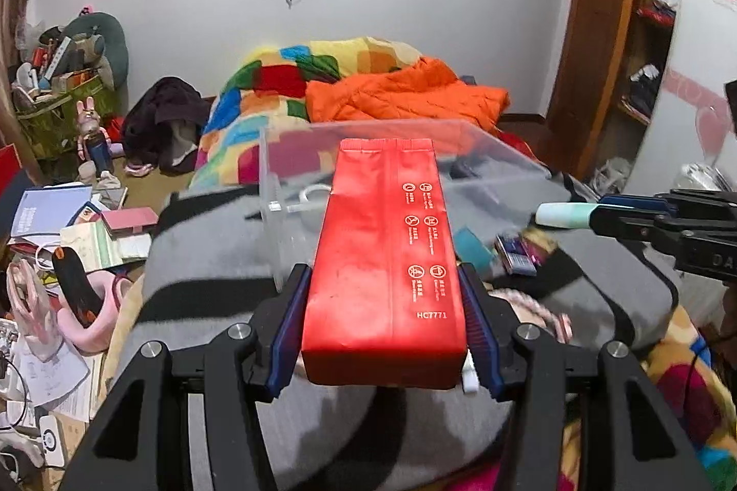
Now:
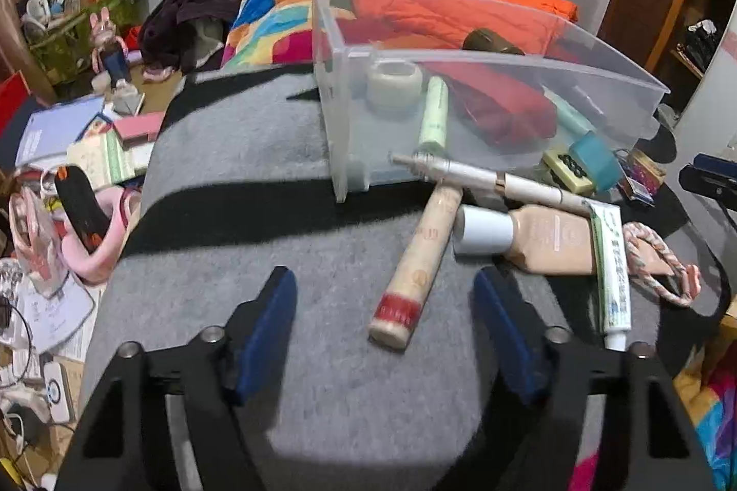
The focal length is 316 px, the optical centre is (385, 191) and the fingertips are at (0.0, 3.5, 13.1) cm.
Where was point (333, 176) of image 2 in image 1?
[274, 277]
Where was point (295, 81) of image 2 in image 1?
[250, 202]
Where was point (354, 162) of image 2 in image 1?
[286, 269]
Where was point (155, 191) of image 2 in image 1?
[155, 281]
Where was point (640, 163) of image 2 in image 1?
[528, 239]
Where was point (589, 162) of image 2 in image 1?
[463, 251]
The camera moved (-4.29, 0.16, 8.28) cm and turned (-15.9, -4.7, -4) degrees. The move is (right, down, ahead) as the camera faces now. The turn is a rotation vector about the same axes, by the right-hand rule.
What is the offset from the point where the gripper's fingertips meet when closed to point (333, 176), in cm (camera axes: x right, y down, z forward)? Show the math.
In image 1: (274, 277)
Lens distortion: too large to triangulate
Estimated depth ≈ 15.8 cm
Right of the camera = (x - centre x) × depth / focal length = (333 - 385) × 15.8 / 316 = -2.6 cm
Down from the camera = (y - centre y) × depth / focal length = (176 - 191) × 15.8 / 316 = -0.8 cm
Offset = (right, down, depth) - fingertips = (-2.6, -0.8, 15.8) - (0.0, 3.5, 13.1) = (-2.6, -4.3, 2.7) cm
Between the fingers? no
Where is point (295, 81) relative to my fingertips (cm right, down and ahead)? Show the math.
In image 1: (250, 202)
Lens distortion: too large to triangulate
Estimated depth ≈ 23.7 cm
Right of the camera ≈ -7.3 cm
Down from the camera ≈ -8.9 cm
Offset = (right, down, depth) - fingertips = (-7.3, -8.9, 23.7) - (0.0, 3.5, 13.1) = (-7.3, -12.4, 10.6) cm
Between the fingers? no
